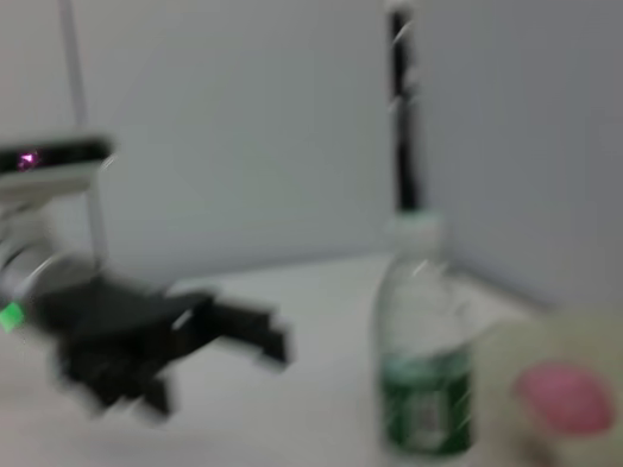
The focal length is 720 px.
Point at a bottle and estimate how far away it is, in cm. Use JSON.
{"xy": [423, 342], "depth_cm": 43.1}
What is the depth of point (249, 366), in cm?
66.2
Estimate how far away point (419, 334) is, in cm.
43.1
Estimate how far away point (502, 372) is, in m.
0.551
